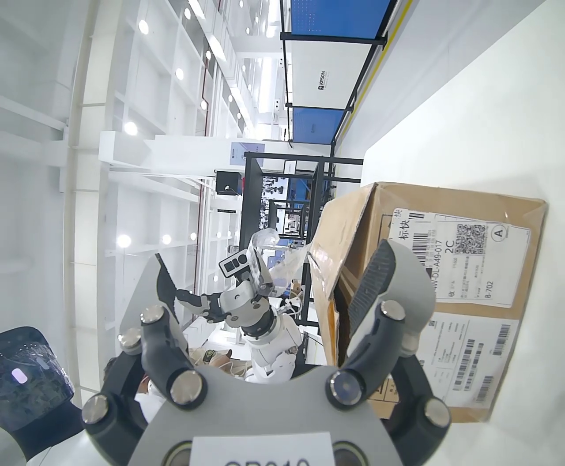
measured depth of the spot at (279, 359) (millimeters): 374
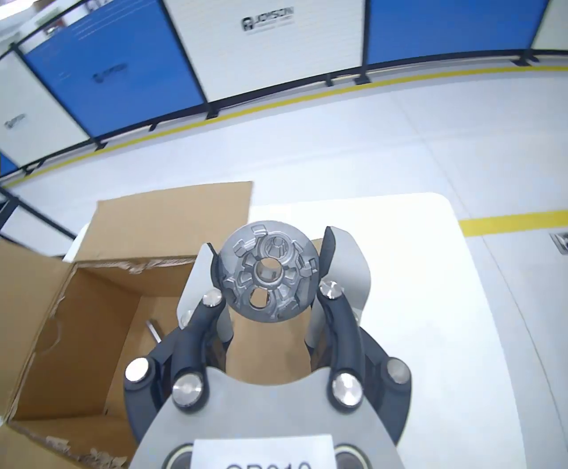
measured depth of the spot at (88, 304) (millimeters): 340
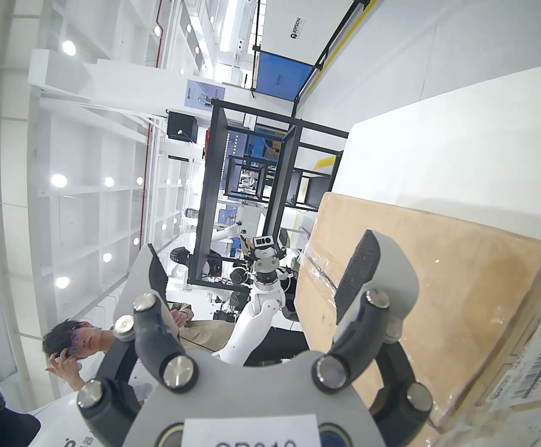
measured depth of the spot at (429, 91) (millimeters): 1102
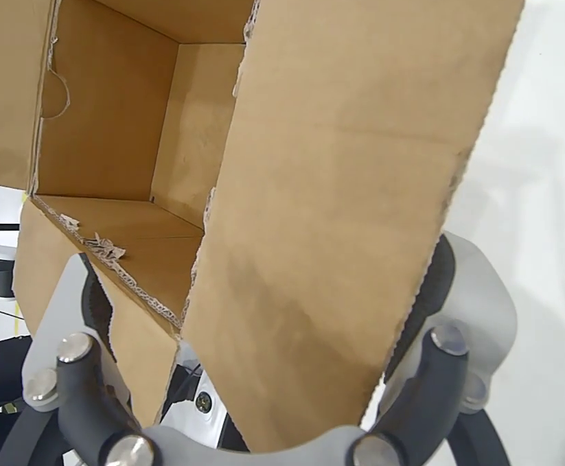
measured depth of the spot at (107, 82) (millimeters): 372
